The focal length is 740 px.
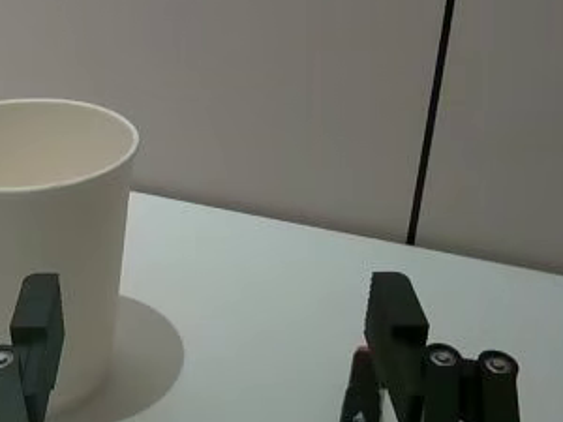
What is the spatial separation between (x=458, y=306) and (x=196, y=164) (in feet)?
0.579

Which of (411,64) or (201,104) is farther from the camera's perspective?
(201,104)

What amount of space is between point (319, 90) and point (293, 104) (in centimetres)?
1.8

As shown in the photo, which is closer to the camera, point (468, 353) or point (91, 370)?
point (91, 370)

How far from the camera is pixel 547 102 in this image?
0.401m

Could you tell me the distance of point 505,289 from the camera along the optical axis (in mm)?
422

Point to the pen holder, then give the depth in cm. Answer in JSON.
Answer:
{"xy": [23, 237], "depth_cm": 25.0}

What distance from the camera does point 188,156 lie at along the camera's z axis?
467 millimetres

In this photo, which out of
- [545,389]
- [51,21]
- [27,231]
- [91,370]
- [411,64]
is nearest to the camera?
[27,231]

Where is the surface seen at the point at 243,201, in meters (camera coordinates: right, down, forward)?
(-0.025, -0.006, 0.473)

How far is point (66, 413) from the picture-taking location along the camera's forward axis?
0.305 metres

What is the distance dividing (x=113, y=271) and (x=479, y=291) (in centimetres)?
21.1

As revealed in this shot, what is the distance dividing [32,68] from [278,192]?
0.180m

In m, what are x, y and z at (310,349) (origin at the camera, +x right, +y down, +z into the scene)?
(0.012, 0.064, 0.358)

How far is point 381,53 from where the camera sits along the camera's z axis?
40.8 centimetres

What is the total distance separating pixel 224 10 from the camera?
416 mm

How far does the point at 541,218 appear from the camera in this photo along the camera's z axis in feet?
1.417

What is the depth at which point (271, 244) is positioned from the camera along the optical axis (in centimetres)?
44.1
